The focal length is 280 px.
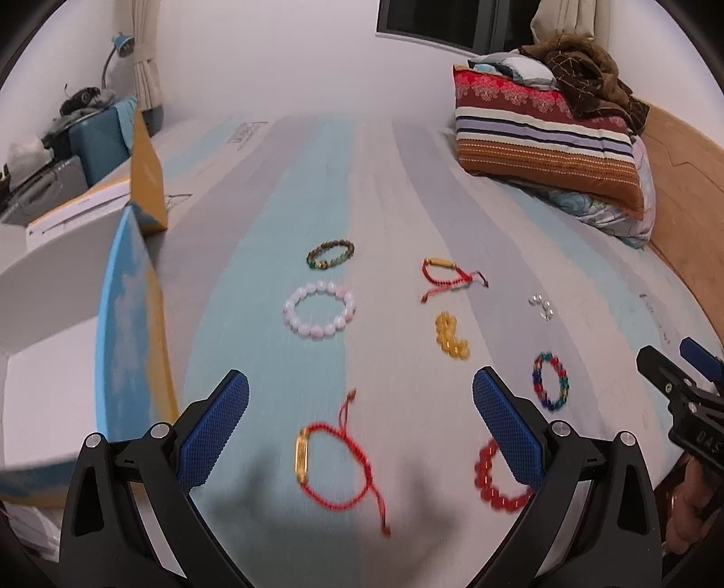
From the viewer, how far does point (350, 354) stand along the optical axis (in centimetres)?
24.7

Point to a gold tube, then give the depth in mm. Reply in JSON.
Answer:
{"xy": [302, 457], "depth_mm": 177}

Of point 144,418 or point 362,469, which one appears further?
point 362,469

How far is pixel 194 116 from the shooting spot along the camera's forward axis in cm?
88.1

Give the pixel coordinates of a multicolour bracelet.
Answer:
[550,382]

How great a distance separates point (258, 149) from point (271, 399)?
2.456 feet

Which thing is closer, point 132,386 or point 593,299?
point 132,386

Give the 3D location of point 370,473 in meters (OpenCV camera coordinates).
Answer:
(0.008, 0.129, 0.172)

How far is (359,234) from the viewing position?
39.8 cm

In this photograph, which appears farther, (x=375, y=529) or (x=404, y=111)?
(x=404, y=111)

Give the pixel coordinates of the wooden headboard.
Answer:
(678, 217)

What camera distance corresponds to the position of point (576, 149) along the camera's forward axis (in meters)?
0.534

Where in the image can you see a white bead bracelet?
(319,310)

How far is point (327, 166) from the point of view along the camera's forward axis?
60.7cm

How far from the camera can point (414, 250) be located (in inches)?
14.83

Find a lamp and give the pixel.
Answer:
(119,45)

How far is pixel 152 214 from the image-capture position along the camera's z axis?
277 mm

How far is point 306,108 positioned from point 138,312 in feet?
3.641

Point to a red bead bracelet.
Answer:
(497, 479)

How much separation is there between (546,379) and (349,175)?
21.41 inches

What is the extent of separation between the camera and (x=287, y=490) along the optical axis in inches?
6.19

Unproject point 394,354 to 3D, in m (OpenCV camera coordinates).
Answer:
(0.032, 0.054, 0.252)

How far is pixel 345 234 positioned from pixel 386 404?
256mm
